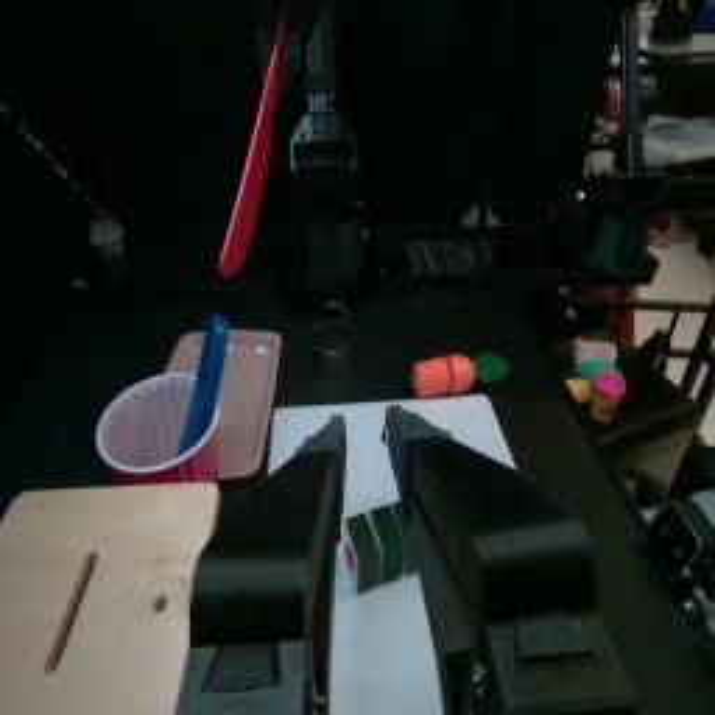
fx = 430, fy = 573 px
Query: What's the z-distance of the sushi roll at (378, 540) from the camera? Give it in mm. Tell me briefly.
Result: Approximately 390mm.
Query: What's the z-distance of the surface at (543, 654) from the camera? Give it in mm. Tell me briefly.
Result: About 67mm from the camera.
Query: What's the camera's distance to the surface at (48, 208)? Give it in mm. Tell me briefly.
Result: Depth: 774mm.
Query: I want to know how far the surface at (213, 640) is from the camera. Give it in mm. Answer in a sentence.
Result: The camera is 69mm from the surface at (213, 640).
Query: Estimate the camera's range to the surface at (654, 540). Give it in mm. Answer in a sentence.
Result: The depth is 421mm.
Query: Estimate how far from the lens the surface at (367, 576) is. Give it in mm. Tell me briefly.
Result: Close to 392mm.
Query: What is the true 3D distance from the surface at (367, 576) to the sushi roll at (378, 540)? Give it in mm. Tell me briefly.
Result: About 28mm apart.
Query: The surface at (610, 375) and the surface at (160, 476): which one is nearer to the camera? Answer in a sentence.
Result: The surface at (160, 476) is the nearer one.
